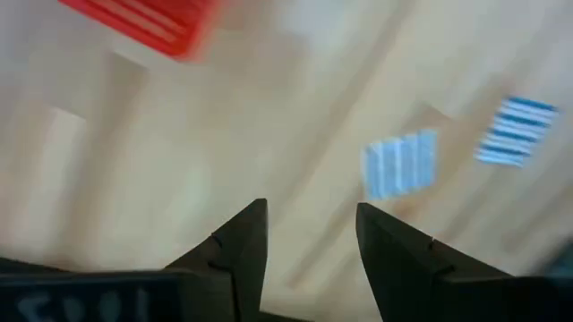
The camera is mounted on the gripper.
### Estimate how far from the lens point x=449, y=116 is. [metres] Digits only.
0.253

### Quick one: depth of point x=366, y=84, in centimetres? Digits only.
22.7

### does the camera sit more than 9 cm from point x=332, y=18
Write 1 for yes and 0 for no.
1

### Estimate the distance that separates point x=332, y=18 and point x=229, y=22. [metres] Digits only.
0.071

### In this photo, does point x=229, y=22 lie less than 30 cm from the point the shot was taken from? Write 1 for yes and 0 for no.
1

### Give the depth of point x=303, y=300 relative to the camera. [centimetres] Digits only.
32.7

